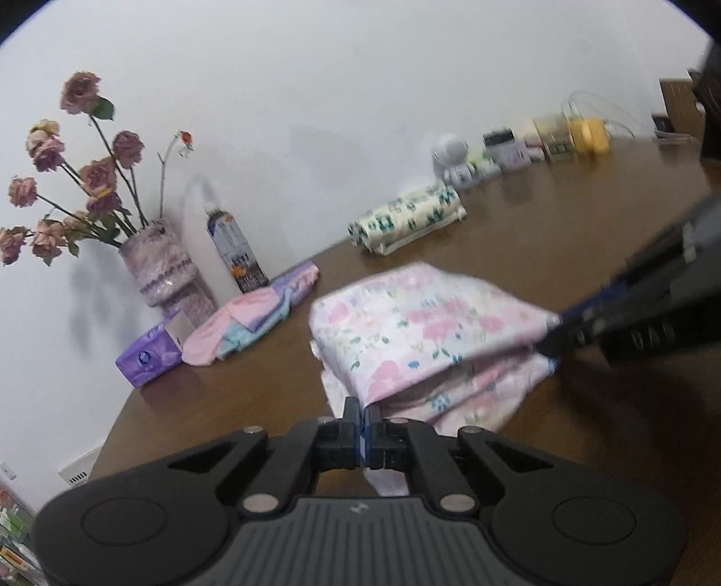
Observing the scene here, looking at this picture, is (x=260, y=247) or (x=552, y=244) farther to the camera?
(x=260, y=247)

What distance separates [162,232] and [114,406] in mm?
559

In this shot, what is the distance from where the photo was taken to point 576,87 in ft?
2.327

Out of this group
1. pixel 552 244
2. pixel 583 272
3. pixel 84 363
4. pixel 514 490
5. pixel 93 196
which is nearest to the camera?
pixel 514 490

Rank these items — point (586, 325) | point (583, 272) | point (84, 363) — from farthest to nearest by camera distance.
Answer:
point (84, 363), point (583, 272), point (586, 325)

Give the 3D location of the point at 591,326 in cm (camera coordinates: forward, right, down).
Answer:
(12.4, 10.3, 0.0)

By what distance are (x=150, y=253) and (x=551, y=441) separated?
676 mm

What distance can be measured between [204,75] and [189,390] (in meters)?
0.677

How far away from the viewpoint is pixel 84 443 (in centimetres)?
76.1

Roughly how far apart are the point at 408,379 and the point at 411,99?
30.56 inches

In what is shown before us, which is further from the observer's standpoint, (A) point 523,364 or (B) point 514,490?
(A) point 523,364

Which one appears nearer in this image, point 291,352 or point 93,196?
point 291,352

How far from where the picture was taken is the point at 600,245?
265mm

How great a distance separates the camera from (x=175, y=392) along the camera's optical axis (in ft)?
1.374

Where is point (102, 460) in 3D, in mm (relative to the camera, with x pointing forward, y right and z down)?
(343, -368, 192)

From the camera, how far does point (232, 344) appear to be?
434 mm

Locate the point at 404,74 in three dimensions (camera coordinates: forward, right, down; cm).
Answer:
(63.8, 10.6, -61.1)

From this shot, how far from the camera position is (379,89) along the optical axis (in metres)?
0.643

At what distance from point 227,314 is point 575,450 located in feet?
1.553

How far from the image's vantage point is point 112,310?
672 millimetres

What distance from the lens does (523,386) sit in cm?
17.0

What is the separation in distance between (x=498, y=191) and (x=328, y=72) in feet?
1.535

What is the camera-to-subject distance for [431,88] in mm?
663
